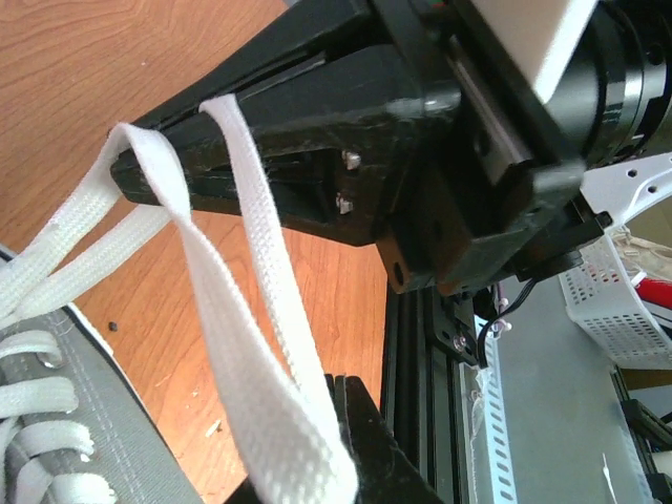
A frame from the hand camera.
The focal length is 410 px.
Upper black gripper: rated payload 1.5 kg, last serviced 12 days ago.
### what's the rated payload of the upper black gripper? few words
1.5 kg

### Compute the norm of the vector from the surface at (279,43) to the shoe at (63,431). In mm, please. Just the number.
123

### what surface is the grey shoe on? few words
wood-grain tabletop

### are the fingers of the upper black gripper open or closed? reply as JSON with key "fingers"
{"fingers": "closed"}

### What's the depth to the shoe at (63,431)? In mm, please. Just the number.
118

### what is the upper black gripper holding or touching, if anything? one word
shoelace

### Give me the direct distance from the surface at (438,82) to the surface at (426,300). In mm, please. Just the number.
315

